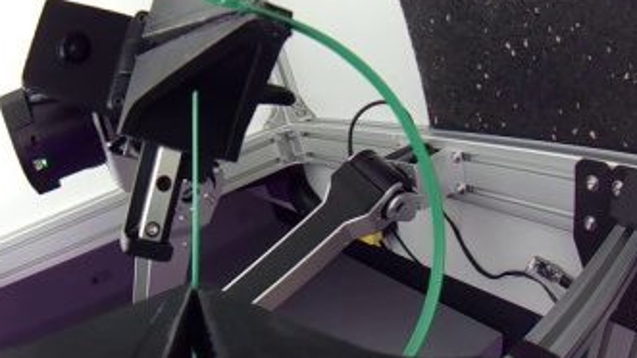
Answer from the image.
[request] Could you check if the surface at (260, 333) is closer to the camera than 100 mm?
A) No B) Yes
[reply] B)
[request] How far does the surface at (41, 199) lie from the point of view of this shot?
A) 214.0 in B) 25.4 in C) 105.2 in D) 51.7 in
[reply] B)
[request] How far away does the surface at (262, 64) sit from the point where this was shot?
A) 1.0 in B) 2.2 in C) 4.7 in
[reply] C)
